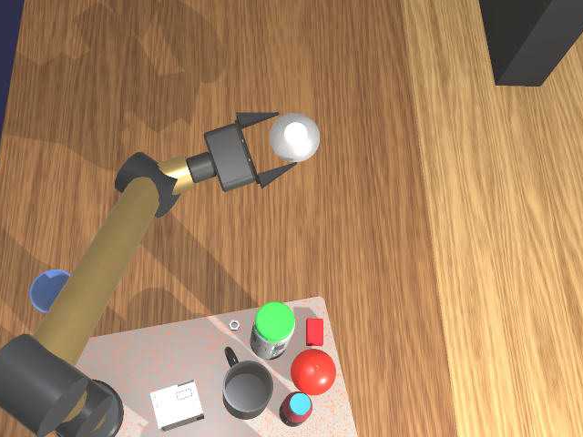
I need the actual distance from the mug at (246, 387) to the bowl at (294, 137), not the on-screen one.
Approximately 417 mm
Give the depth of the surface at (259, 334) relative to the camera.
Approximately 945 mm
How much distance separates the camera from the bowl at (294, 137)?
Approximately 1070 mm
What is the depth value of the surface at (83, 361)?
Approximately 1025 mm
